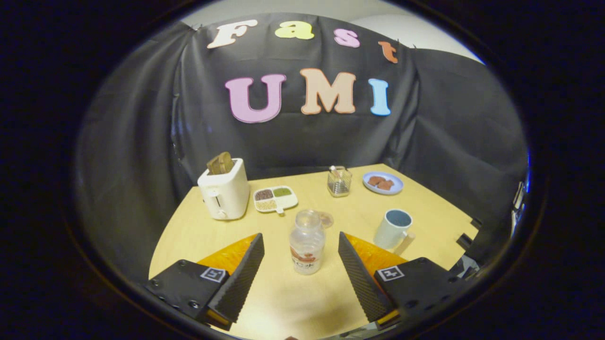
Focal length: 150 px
Find the depth of the point at 419,250.
1: 2.262 meters
2: 1.147 meters
3: 0.582 meters
4: 0.295 meters
4
Is the point at 355,142 out past 1.4 meters from the camera?
1: No
2: Yes
1
Work out which of the point at 340,75 and the point at 220,213 is closer to the camera.
1: the point at 220,213
2: the point at 340,75
1
Estimate the distance between the camera and the point at 241,114.
1: 0.671 meters
2: 0.162 meters
3: 0.330 meters
1
Who's farther from the camera here, the point at 196,166 or the point at 429,231?
1: the point at 429,231
2: the point at 196,166
2
How far is the point at 419,250 away from the point at 241,114?
1: 4.409 meters
2: 9.501 meters
3: 2.046 meters
4: 0.950 meters
4
Tell me how far it is between the point at 429,231 and the point at 220,213.
1: 0.675 meters
2: 1.361 meters
1
If you stretched a string from the point at 196,166 straight to the point at 355,142, how long would it be?
1: 0.474 meters
2: 0.955 meters
2
